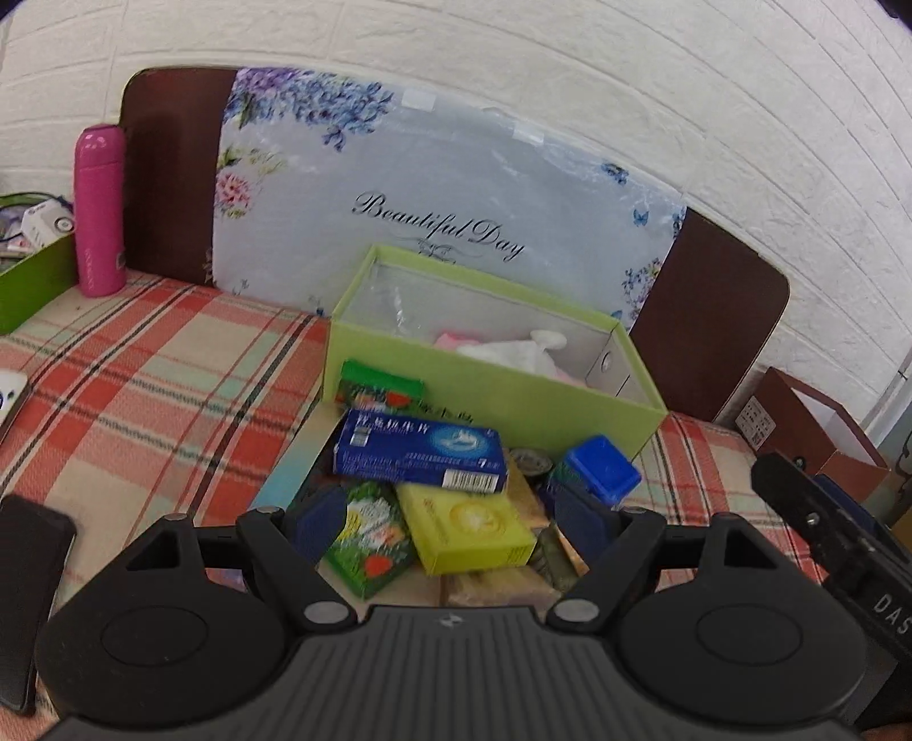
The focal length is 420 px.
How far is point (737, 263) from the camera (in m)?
0.399
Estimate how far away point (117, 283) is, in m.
0.371
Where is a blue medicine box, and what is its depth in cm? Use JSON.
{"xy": [420, 452], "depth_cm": 26.6}
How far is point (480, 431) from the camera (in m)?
0.303
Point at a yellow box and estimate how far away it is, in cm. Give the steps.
Location: (471, 528)
Edge pixels: (408, 528), (536, 540)
Size in the image = √((536 - 408)² + (540 - 528)²) = 129 px
Actual size ≈ 7.8 cm
Distance from the camera = focal length × actual size / size in the image = 420 × 7.8 / 129 = 25.4 cm
